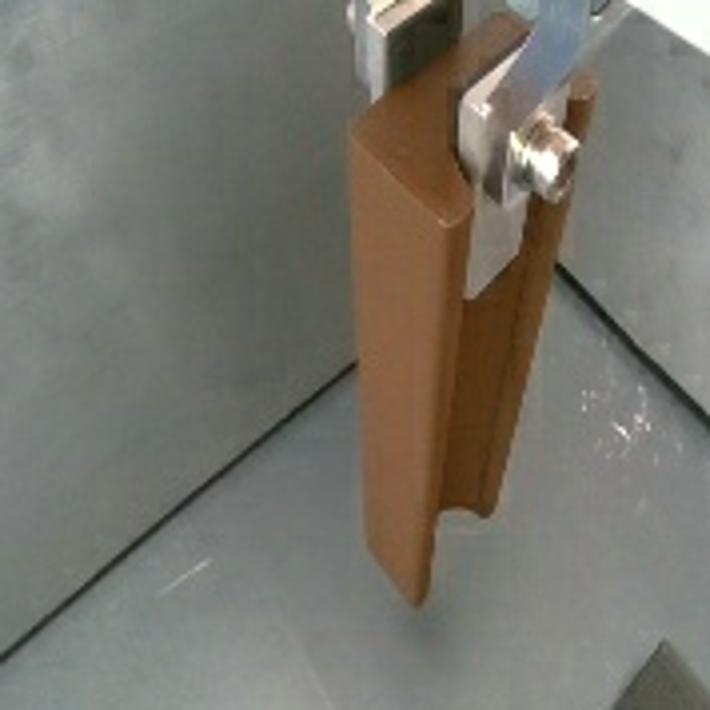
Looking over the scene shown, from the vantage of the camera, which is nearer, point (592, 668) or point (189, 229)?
point (592, 668)

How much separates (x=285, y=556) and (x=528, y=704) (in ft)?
0.459

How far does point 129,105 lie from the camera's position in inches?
13.00

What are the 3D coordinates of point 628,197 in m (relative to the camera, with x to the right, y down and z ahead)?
(0.180, -0.078, 0.397)

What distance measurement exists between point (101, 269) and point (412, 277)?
0.243 metres

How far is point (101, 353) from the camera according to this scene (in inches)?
13.11

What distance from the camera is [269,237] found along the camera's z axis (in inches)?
14.41

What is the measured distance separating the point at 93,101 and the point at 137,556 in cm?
18.1

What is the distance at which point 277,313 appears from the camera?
372 mm

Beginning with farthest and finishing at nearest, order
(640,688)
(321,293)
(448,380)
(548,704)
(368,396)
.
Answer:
(321,293) → (548,704) → (640,688) → (368,396) → (448,380)

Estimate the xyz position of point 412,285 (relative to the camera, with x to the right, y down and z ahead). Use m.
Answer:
(0.013, -0.011, 0.135)

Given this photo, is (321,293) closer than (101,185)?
No

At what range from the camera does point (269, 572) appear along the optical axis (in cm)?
34.4

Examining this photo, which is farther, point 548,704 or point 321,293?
point 321,293

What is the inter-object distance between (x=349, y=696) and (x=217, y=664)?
0.068m

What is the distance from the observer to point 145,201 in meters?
0.337

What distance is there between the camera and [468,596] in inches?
13.09

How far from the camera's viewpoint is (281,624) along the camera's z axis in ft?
1.088

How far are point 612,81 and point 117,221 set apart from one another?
0.318 metres

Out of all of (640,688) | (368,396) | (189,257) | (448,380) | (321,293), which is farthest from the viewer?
(321,293)

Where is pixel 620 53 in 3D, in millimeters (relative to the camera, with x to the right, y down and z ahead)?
(179, -152, 405)

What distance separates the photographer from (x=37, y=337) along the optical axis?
32.0 centimetres

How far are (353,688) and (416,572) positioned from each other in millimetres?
117
